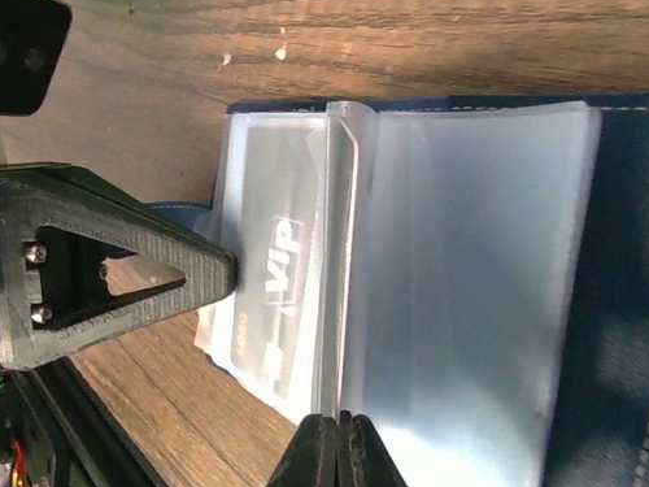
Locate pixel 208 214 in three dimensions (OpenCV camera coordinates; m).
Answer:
(-0.045, -0.011, 0.199)

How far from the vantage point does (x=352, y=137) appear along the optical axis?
0.12m

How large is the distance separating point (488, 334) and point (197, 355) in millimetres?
143

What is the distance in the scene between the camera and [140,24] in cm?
25.2

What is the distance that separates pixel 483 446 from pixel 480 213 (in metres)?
0.05

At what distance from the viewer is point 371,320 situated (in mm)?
137

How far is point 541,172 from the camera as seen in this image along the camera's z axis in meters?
0.10

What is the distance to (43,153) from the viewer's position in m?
0.36

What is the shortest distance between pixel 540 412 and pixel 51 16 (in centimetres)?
18.9

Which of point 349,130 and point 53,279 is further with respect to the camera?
point 53,279

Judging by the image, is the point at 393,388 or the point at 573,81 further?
the point at 393,388

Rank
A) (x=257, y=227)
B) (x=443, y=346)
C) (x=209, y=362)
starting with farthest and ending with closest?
(x=209, y=362) → (x=257, y=227) → (x=443, y=346)

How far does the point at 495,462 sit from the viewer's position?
0.11 metres

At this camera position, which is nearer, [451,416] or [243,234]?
[451,416]

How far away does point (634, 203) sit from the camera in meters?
0.10

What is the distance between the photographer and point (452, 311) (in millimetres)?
118

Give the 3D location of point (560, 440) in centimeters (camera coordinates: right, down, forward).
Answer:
(5.3, 4.4, 11.0)

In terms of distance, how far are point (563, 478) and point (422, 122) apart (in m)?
0.09

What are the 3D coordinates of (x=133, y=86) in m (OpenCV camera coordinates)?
(-0.097, -0.079, 0.258)

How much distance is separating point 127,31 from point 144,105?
0.147 ft

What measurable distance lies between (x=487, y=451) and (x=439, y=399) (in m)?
0.02

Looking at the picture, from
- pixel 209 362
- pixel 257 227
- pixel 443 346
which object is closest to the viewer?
pixel 443 346

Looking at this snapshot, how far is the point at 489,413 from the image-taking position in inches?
4.35
